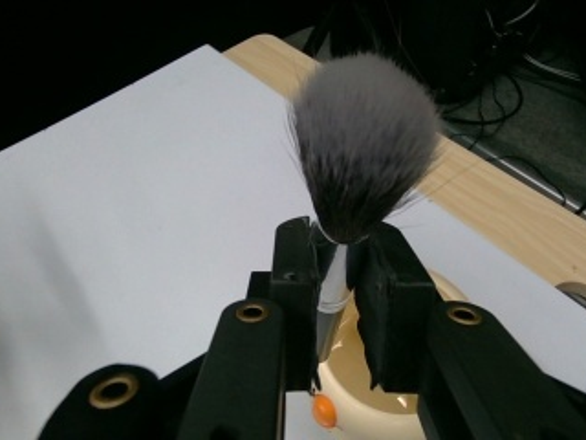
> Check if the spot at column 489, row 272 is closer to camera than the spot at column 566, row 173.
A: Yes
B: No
A
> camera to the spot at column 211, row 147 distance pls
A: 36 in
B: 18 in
B
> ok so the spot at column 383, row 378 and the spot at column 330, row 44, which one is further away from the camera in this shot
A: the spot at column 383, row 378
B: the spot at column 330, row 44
B
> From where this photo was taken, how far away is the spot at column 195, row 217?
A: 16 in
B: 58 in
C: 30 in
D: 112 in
A
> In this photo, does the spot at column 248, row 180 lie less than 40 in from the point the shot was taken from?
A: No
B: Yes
B
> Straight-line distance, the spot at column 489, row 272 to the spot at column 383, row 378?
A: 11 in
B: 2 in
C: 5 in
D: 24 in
A
